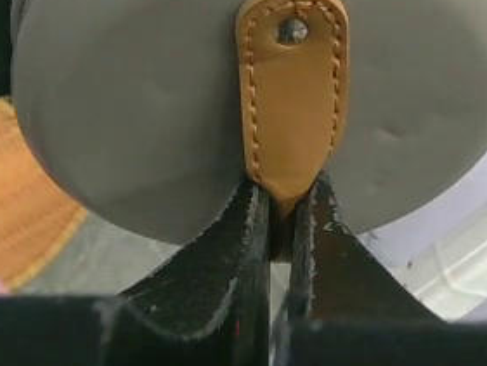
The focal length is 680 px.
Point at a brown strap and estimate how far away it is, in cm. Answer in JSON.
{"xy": [293, 25], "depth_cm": 11.6}
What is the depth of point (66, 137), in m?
0.138
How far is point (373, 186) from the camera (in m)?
0.152
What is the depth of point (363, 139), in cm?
14.1
